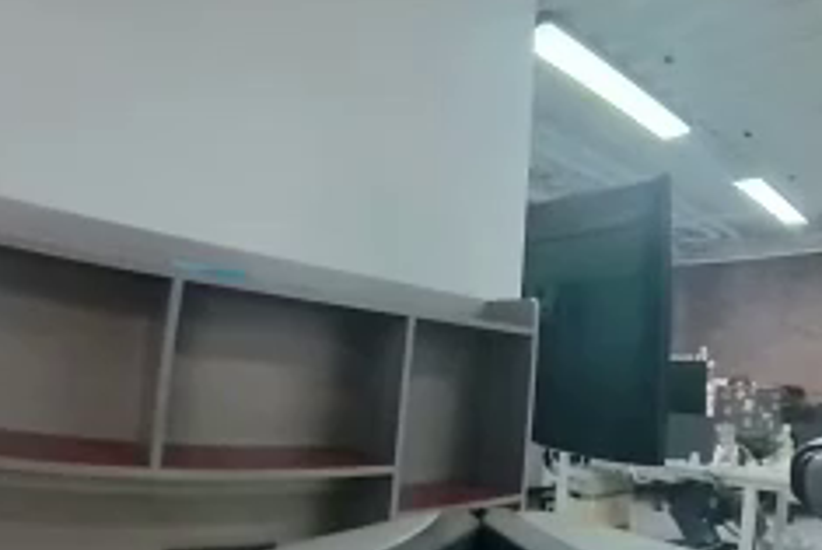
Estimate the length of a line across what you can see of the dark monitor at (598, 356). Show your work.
Actual size ≈ 69.6 cm
Edge pixels: (598, 190), (598, 457)
Size in pixels = 457 − 190 = 267 px
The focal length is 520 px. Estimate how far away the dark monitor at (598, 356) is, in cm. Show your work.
Distance = focal length × actual size ÷ size in pixels = 520 × 69.6 ÷ 267 = 135.6 cm
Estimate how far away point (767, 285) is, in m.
4.83
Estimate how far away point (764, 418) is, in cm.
234.3
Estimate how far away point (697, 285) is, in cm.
523.9
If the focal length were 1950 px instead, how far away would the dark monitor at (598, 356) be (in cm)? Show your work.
Distance = focal length × actual size ÷ size in pixels = 1950 × 69.6 ÷ 267 = 508.3 cm
